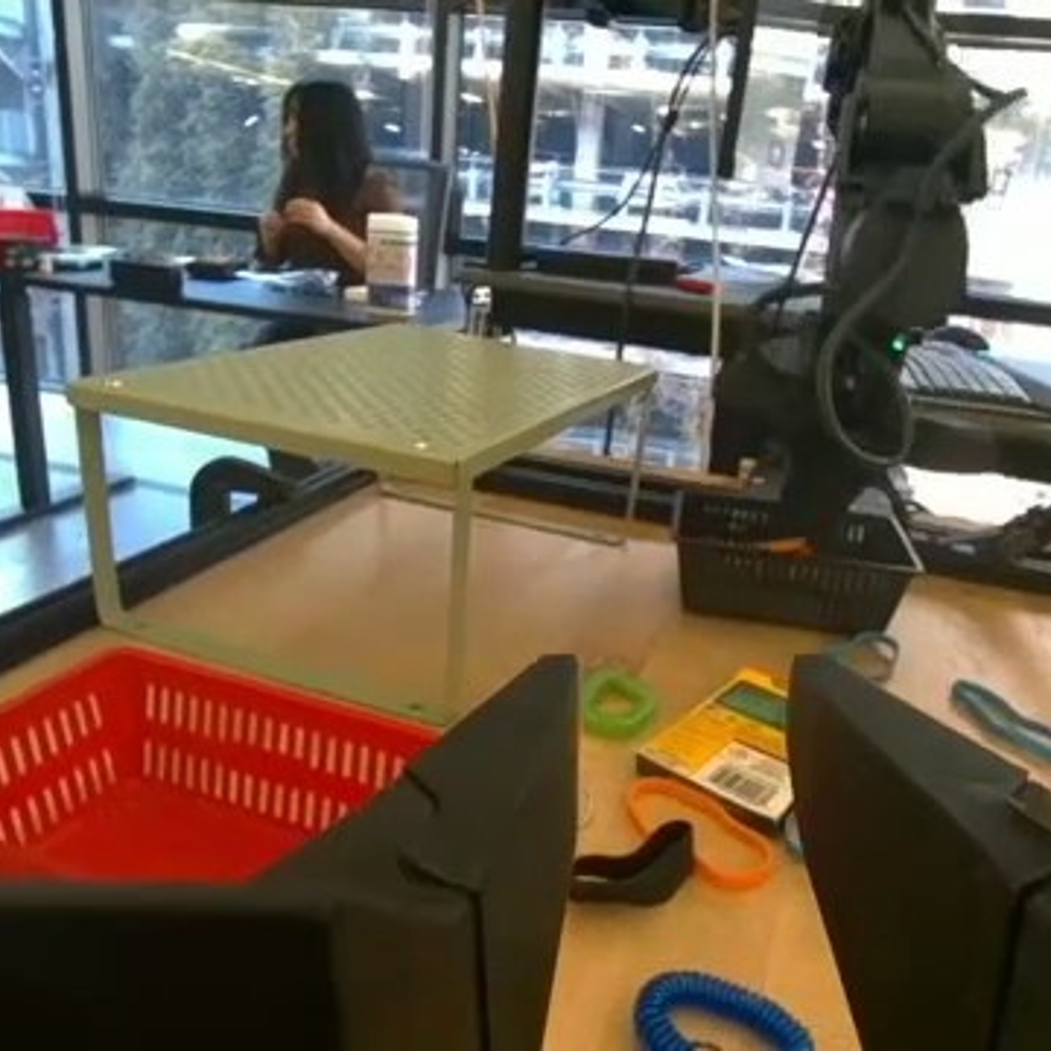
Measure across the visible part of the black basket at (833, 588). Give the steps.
Physical size ~ 14.0 cm
Opposite edges: (678, 548), (909, 582)
Size in pixels = sqrt((909 - 678)**2 + (582 - 548)**2) = 233 px
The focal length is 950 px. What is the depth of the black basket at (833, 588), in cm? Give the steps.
Distance from the camera = focal length * physical size / size in pixels = 950 * 14.0 / 233 = 57.1 cm
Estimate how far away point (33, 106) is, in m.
3.37
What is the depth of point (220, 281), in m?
2.20
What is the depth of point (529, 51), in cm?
112.5
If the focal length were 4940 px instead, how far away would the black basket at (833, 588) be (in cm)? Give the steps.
Distance from the camera = focal length * physical size / size in pixels = 4940 * 14.0 / 233 = 296.8 cm
